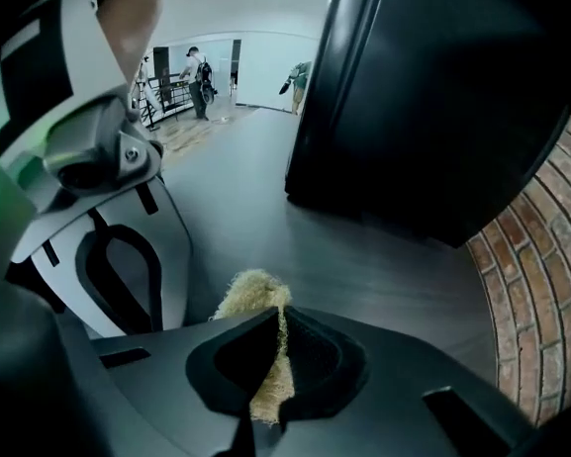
The Euclidean distance from the surface at column 265, row 98 to the surface at column 371, row 235 measures 405 centimeters.
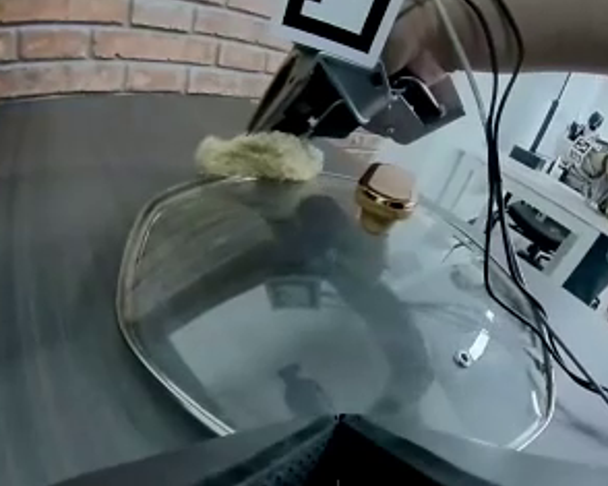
The Euclidean distance from the surface at column 439, row 141 to the surface at column 567, row 296 measures 84 centimeters.
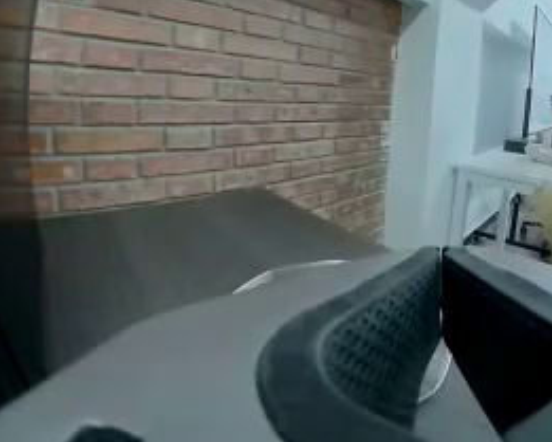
The Euclidean distance from the surface at column 468, row 273 to the surface at column 223, row 127 measures 84 centimeters.
